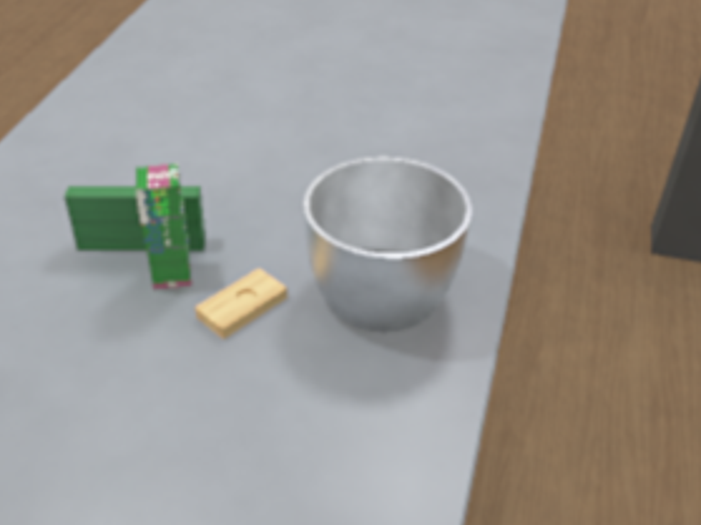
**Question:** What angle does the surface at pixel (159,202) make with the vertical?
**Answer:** 0 deg

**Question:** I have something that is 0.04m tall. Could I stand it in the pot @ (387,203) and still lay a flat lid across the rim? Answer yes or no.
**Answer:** yes

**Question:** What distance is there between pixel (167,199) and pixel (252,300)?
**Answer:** 0.10m

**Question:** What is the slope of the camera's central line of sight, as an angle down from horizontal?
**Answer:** 41 deg

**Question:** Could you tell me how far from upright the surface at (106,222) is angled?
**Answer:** 0 deg

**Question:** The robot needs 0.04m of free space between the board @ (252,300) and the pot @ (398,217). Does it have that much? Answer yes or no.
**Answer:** no

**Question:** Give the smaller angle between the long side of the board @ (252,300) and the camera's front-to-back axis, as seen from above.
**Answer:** 42 deg

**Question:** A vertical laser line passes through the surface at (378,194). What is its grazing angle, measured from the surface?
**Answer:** 5 deg

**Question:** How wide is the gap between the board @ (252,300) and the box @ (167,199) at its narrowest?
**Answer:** 0.03m

